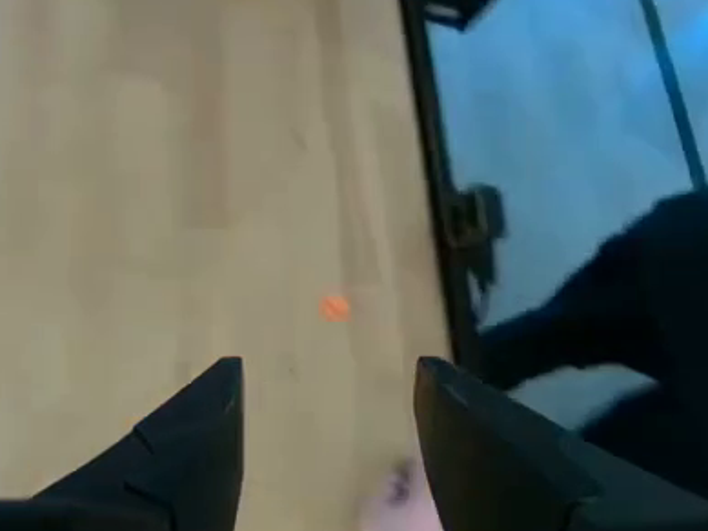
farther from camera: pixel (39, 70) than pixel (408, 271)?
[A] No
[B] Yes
[A]
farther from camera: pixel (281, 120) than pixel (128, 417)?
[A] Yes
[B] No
[A]
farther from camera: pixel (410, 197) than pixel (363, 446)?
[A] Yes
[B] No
[A]
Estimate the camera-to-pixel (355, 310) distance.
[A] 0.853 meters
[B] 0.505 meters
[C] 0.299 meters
[B]
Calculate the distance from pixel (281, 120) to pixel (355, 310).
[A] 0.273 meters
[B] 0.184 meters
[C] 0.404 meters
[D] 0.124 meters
[B]
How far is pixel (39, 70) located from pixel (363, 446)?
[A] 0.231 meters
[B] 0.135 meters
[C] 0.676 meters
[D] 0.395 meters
[D]
